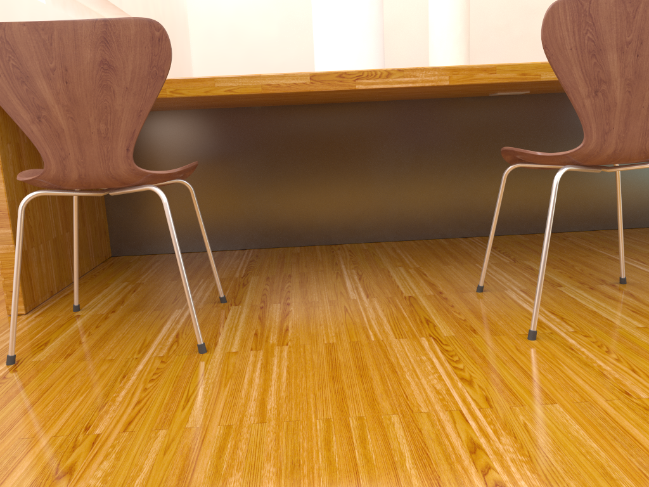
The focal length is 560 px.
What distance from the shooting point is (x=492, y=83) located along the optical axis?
4.84 feet

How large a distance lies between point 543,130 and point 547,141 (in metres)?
0.05

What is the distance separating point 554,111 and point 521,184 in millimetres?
309

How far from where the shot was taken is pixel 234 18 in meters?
7.32

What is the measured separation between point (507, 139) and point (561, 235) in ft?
1.46

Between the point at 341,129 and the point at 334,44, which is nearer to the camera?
the point at 341,129

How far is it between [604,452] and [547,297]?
736mm

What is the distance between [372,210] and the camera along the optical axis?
2.26 m

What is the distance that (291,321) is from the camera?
1392 mm

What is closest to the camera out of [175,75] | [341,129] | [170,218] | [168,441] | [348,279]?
[168,441]

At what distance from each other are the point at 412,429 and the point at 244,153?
154 centimetres

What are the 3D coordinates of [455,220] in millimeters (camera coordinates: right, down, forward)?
(532, -94, 2285)

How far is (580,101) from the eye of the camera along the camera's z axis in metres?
1.14

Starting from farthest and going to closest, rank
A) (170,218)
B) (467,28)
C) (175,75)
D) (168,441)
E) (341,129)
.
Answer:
1. (175,75)
2. (467,28)
3. (341,129)
4. (170,218)
5. (168,441)

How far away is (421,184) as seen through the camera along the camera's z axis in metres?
2.25

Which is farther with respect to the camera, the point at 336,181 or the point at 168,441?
the point at 336,181

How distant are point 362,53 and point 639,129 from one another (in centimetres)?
229

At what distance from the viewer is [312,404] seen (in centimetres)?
97

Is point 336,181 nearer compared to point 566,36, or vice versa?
point 566,36

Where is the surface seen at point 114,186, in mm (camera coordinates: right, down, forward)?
(-452, -124, 1210)

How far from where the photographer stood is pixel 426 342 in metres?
1.21

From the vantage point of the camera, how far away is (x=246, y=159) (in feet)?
7.21

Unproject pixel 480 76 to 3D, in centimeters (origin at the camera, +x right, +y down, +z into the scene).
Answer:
(41, -44, 147)
